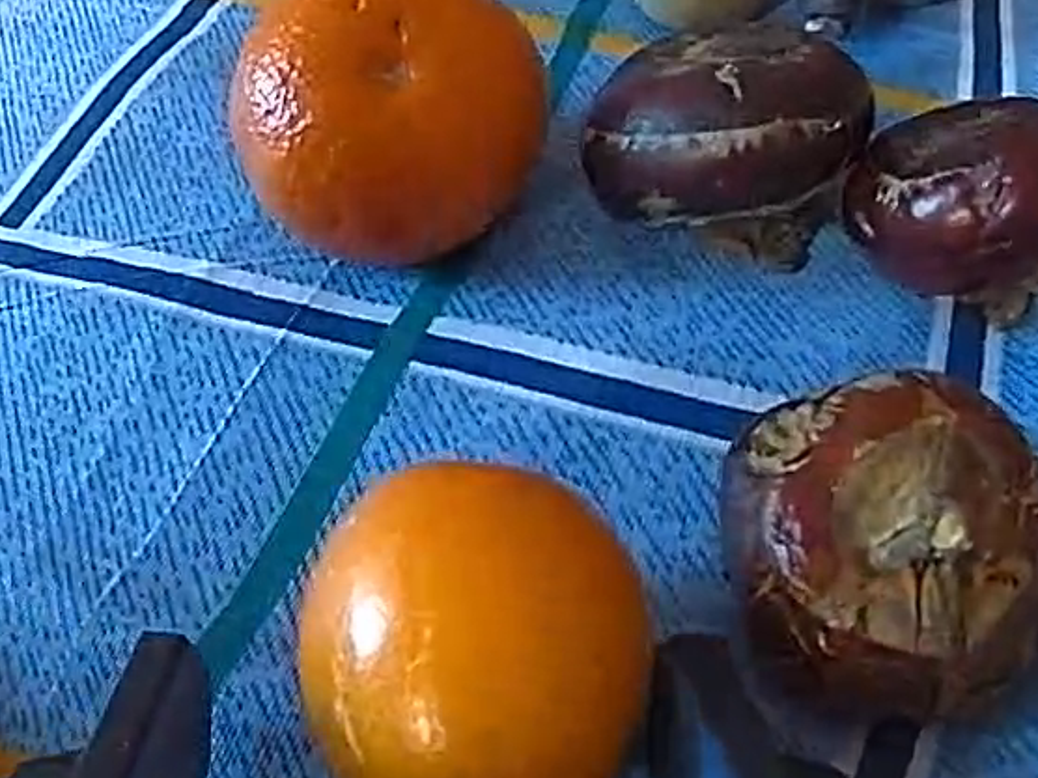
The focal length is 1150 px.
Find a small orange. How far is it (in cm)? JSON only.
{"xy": [473, 611], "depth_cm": 10.1}
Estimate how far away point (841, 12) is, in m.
0.183
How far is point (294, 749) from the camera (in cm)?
12.6
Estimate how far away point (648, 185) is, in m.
0.154
